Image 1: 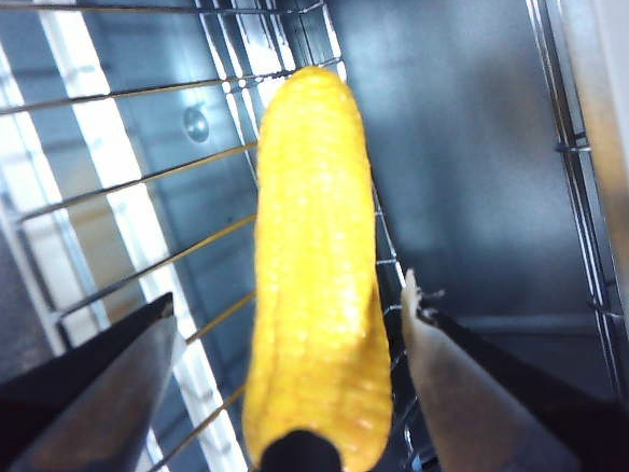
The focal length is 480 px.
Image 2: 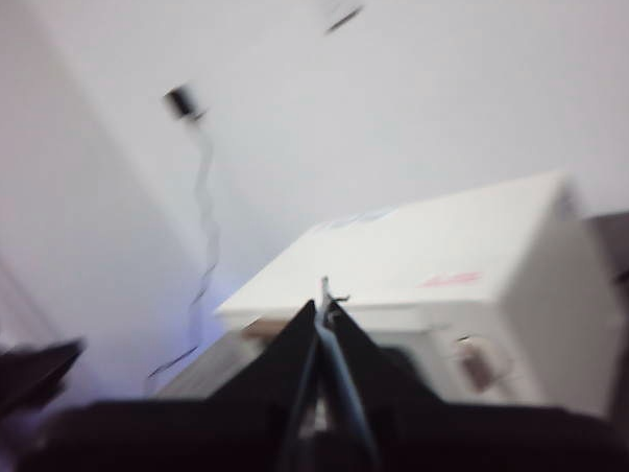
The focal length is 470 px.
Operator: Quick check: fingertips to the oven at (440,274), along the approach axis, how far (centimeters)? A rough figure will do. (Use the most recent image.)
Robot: 21 cm
